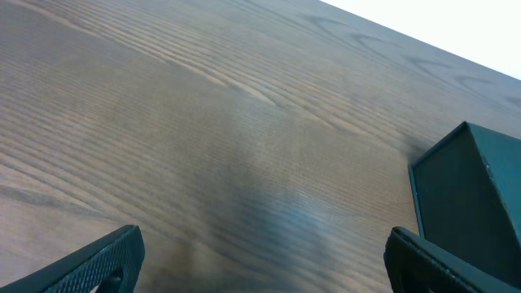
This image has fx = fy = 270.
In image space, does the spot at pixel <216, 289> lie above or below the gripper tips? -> Below.
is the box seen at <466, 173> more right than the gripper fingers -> Yes.
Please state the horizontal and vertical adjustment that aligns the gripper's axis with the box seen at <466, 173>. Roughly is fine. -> Right 18 cm / down 5 cm.
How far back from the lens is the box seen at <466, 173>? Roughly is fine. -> 22 cm.
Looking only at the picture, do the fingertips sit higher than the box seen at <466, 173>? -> No.
